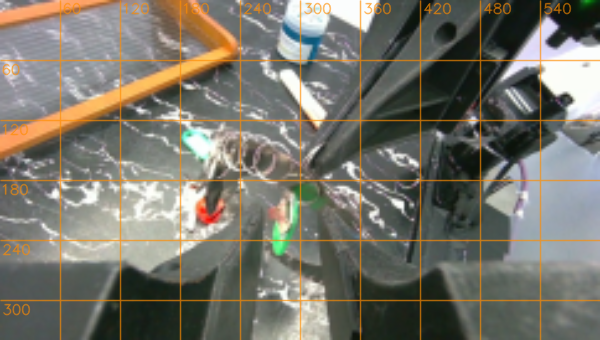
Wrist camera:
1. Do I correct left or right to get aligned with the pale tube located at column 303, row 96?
Right.
